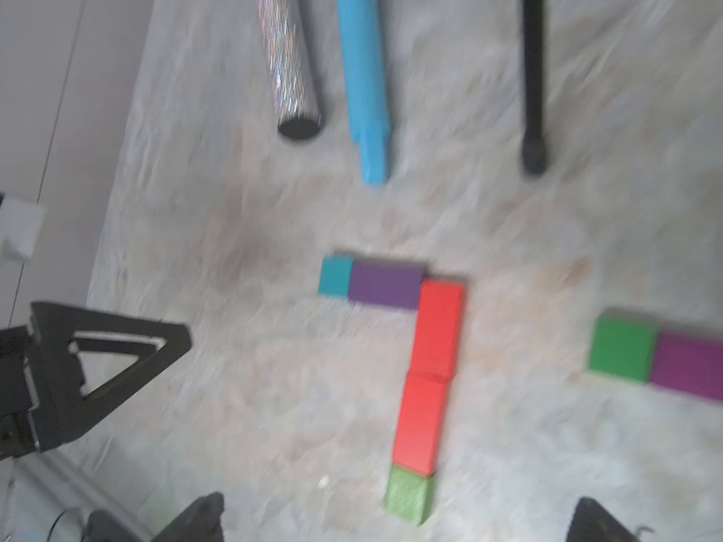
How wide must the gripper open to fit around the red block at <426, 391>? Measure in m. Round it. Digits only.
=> 0.03
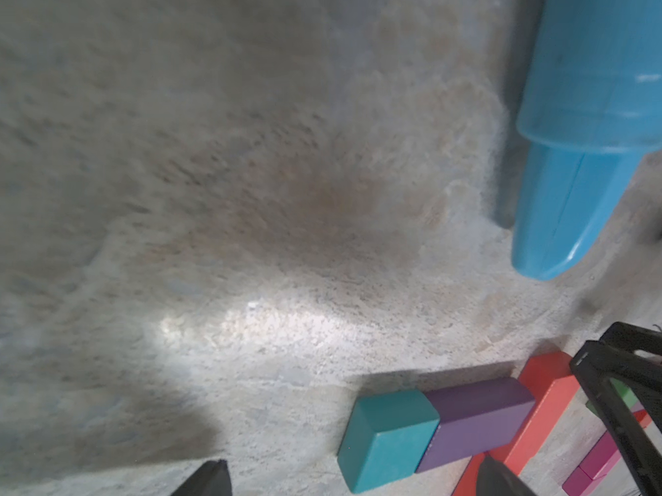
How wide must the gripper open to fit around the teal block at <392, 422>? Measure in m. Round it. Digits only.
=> 0.04
